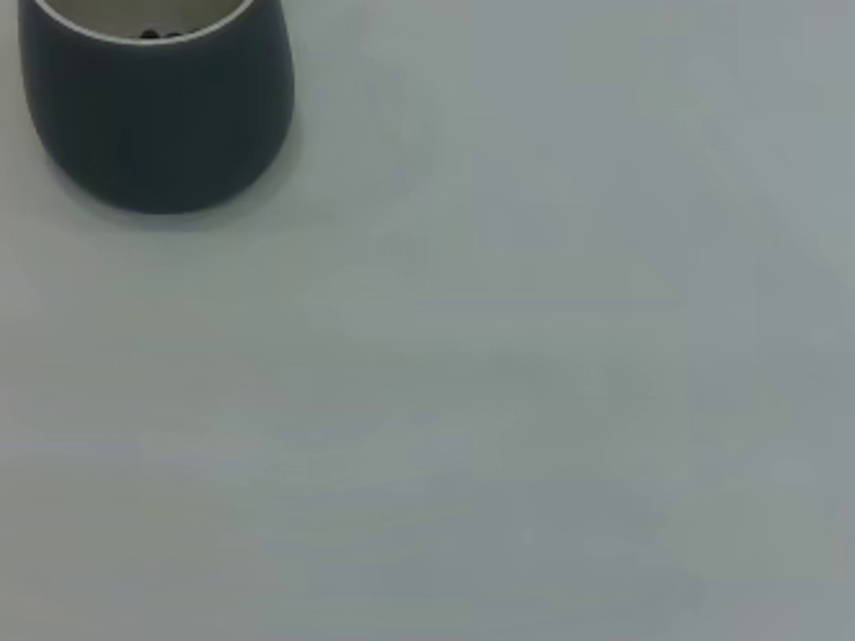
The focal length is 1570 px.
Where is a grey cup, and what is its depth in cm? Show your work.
Position in the image: (102, 42)
Opposite edges: (24, 71), (282, 19)
Size in the image = √((282 − 24)² + (71 − 19)²) = 263 px
Real size ≈ 8.8 cm
Distance = focal length × real size ÷ size in the image = 1570 × 8.8 ÷ 263 = 52.5 cm
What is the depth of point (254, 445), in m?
0.511
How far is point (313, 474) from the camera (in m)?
0.507
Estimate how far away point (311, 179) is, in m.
0.565
